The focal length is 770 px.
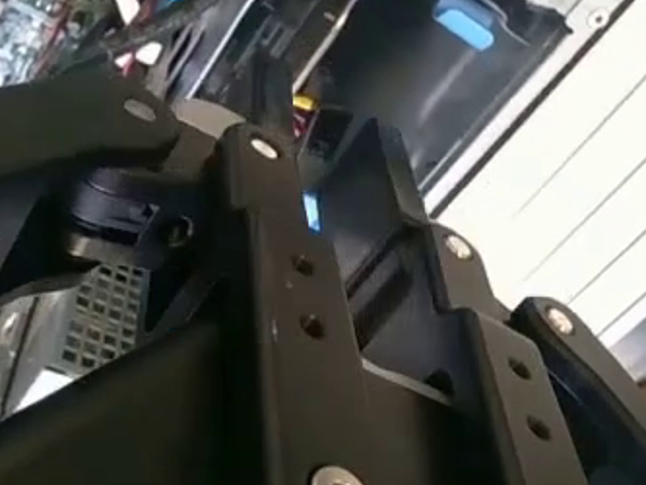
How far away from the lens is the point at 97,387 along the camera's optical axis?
75 millimetres

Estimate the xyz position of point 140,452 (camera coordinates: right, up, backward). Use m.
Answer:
(-0.017, -0.019, -0.071)

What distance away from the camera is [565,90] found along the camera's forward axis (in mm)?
389

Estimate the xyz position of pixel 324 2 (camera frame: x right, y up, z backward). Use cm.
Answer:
(0.1, 6.2, -19.4)

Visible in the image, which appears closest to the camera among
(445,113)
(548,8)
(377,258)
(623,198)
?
(377,258)

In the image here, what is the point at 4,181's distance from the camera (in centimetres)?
8.5

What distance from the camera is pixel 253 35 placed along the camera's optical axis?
20.1cm

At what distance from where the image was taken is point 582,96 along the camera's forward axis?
39.1cm

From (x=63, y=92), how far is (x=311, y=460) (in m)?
0.061

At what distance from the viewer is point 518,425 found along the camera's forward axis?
0.285 ft

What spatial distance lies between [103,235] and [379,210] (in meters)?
0.050

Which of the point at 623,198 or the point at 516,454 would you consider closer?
the point at 516,454

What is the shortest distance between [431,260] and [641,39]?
0.305 m

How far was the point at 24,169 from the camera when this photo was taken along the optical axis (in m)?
0.087

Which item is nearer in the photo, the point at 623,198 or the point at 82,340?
the point at 82,340

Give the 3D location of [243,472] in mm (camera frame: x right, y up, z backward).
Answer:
(-7, -20, -70)

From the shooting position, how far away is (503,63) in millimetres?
209

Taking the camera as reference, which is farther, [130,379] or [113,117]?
[113,117]

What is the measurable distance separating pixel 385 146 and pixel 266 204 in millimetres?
49

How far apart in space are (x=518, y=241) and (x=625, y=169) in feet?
0.232

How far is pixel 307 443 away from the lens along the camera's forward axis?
7.1 centimetres

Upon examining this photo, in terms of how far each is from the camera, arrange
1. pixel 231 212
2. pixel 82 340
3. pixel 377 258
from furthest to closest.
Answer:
pixel 82 340 → pixel 377 258 → pixel 231 212
